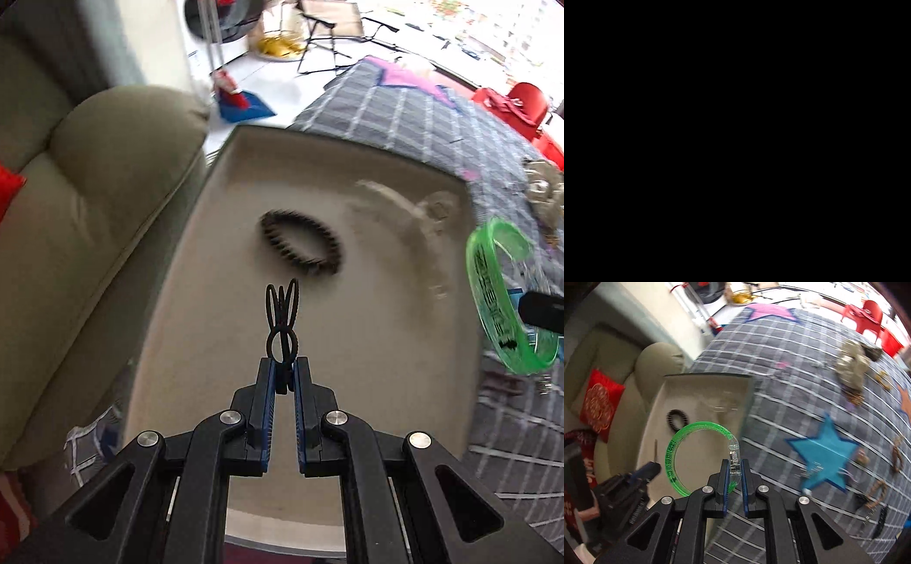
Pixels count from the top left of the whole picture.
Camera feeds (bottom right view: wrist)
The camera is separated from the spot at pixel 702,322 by 918 mm.
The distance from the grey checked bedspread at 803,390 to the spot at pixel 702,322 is 1255 mm.
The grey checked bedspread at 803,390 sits 198 mm from the camera.
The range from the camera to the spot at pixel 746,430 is 212 mm.
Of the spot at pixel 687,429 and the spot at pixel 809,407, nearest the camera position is the spot at pixel 687,429.
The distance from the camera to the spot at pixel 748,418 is 215 mm.
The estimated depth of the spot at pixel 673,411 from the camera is 254 mm.
